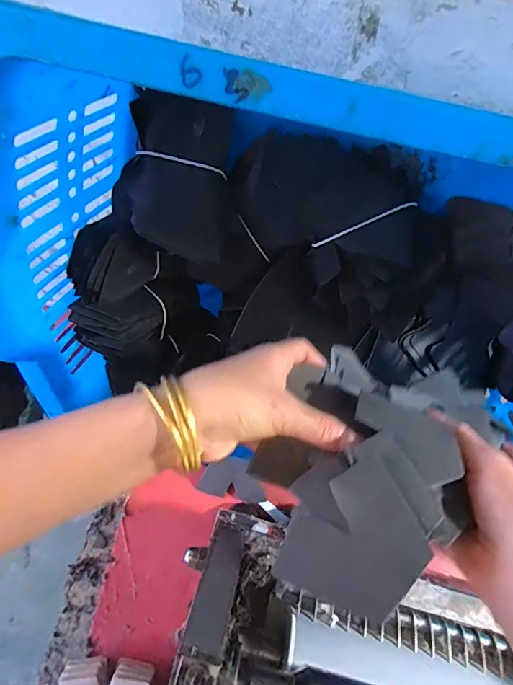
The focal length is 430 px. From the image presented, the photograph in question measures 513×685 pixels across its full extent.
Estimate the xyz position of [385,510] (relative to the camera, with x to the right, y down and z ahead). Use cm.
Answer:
(6.6, 8.6, 22.0)

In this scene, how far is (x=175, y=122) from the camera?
35.9cm

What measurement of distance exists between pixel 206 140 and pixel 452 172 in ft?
0.734

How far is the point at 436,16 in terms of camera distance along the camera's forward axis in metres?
0.287

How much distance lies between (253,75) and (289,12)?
141mm

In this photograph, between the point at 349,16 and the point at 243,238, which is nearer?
the point at 349,16

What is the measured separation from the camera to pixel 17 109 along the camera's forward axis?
0.891 ft

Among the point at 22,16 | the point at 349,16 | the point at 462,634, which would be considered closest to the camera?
the point at 22,16

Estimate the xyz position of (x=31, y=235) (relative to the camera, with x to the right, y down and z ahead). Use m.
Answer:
(-0.182, -0.086, 0.344)

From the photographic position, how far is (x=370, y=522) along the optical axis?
0.712ft

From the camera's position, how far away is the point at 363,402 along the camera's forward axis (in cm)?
28.0

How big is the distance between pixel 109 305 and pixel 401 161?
0.307 m

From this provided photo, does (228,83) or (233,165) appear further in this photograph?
(233,165)

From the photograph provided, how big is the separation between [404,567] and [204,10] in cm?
38.6

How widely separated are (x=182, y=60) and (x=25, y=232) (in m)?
0.200

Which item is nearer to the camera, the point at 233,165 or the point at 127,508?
the point at 233,165

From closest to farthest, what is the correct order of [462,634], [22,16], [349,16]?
[22,16], [349,16], [462,634]

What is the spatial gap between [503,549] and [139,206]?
13.96 inches

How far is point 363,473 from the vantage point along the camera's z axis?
23.4 centimetres

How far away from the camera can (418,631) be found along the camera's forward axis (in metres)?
0.331

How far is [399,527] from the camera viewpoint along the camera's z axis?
0.213 m

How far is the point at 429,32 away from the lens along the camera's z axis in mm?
298

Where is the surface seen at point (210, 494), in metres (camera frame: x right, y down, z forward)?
(-0.053, 0.174, 0.491)
